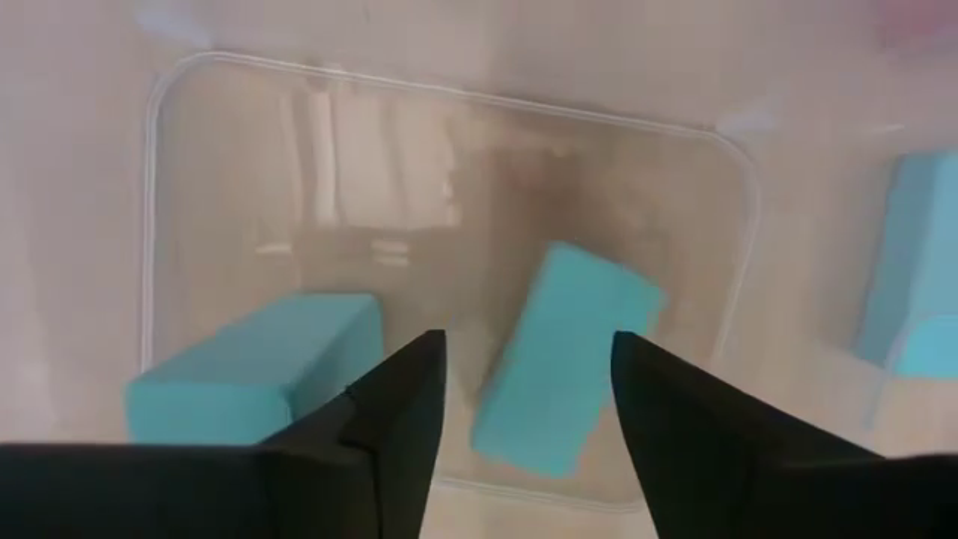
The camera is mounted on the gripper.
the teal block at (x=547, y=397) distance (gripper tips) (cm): 3.0
